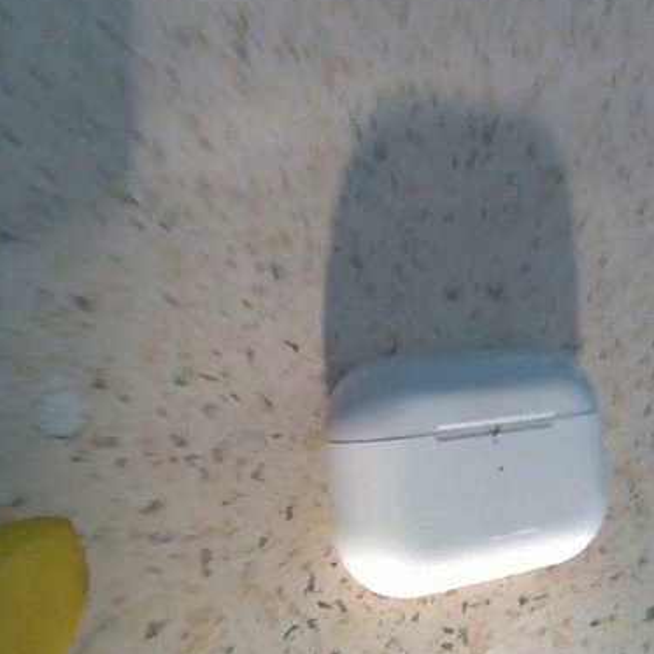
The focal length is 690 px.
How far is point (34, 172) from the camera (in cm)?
12.3
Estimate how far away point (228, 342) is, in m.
0.132
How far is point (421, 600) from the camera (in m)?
0.139
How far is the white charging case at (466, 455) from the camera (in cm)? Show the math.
True size ≈ 4.3 cm
Opposite edges: (458, 354), (478, 583)
Size in pixels = √((478 - 458)² + (583 - 354)²) = 230 px
Depth = focal length · true size / size in pixels = 690 · 4.3 / 230 = 12.9 cm
